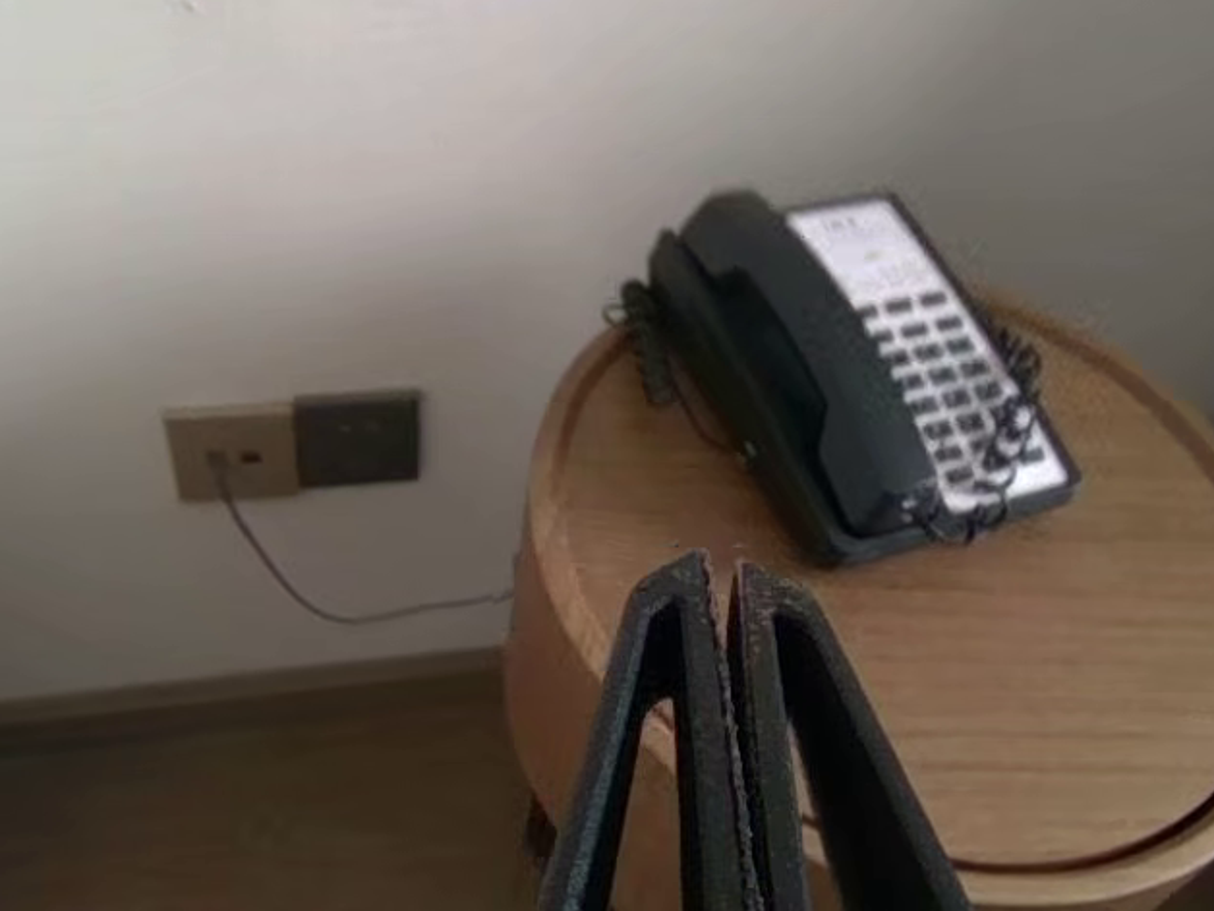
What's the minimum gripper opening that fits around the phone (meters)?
0.220 m

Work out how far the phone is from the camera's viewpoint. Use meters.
0.587 m

